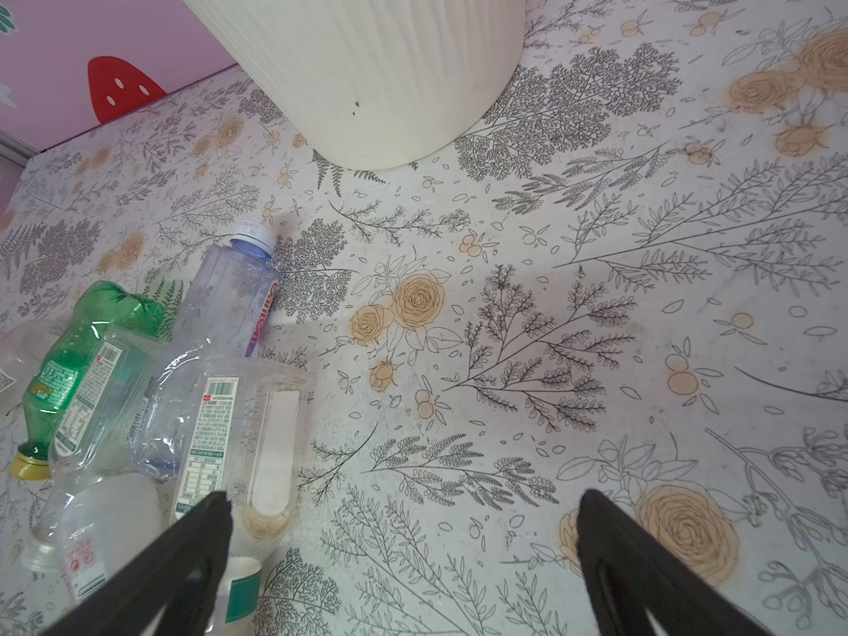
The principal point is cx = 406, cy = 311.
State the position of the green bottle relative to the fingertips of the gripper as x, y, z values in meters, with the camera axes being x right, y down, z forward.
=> (-0.254, -0.052, 0.209)
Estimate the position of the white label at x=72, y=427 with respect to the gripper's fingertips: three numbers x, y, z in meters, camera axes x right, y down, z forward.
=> (-0.238, 0.029, 0.162)
